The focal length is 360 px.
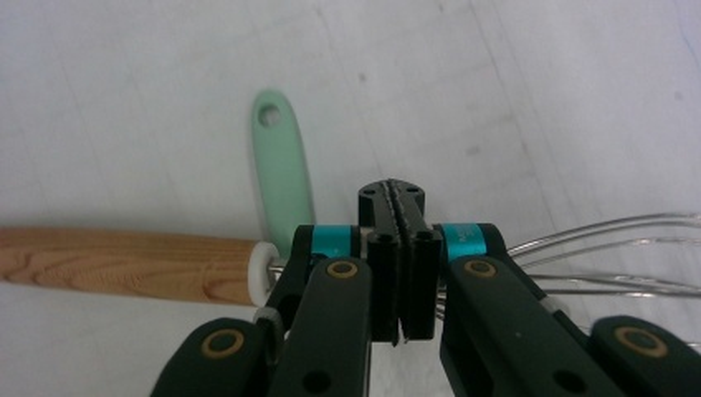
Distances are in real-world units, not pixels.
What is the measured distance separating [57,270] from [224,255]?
2.56 inches

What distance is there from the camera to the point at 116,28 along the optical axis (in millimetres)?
127

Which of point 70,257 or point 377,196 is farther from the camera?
point 70,257

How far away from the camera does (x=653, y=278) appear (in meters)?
0.12

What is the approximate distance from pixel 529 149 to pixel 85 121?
0.15 m

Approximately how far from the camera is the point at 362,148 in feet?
0.40

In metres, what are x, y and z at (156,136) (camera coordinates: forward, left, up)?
(0.126, 0.069, 0.022)

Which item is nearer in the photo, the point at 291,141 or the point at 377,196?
the point at 377,196

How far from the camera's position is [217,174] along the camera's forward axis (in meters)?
0.12

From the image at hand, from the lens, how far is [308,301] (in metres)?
0.06

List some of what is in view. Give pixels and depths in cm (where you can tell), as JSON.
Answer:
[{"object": "handle", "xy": [124, 265], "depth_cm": 11.6}, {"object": "wires", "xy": [610, 255]}]

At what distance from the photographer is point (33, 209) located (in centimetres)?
13.0

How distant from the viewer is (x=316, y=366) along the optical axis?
48mm

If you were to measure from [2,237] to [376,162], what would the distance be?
0.435 ft

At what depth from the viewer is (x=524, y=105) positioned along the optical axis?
11.8 centimetres

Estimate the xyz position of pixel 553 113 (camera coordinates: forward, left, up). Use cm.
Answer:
(11.7, -6.6, 2.8)

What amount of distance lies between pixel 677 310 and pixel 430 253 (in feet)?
0.33
